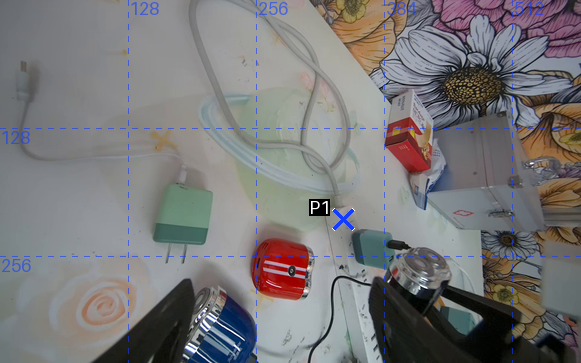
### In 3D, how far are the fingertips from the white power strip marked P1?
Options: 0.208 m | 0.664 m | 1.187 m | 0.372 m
0.208 m

